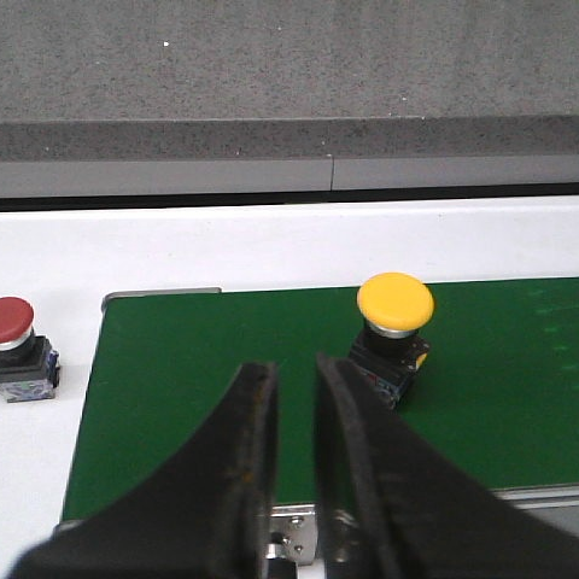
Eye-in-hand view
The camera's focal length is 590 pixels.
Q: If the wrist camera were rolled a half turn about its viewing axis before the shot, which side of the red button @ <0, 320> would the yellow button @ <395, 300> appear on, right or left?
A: left
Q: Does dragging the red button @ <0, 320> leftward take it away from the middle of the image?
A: yes
